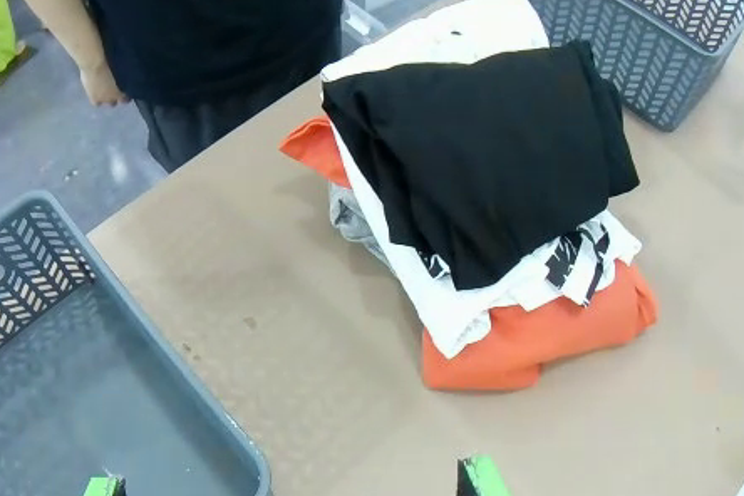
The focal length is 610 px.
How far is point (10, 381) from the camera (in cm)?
50.8
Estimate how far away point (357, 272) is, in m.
0.525
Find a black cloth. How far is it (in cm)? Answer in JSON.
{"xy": [488, 156], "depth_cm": 36.4}
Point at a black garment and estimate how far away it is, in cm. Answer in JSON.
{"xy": [183, 131], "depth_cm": 87.8}
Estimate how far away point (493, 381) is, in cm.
43.0
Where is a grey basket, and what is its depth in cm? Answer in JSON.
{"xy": [661, 10], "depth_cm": 63.7}
